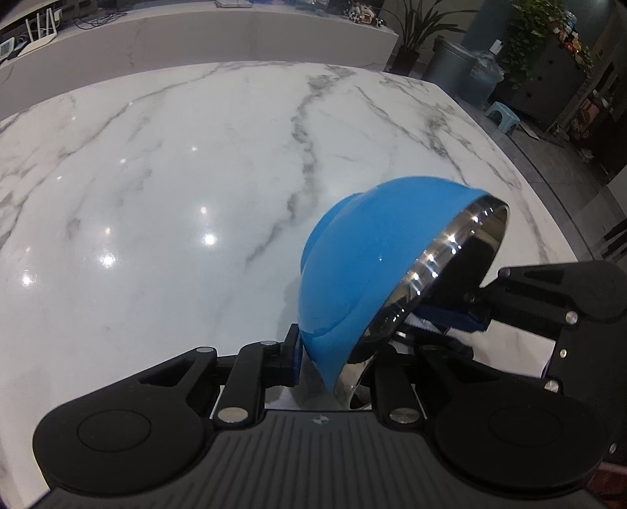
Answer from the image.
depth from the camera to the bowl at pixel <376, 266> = 0.092 m
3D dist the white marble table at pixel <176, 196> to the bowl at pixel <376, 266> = 0.186 m
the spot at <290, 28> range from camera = 1.011 m
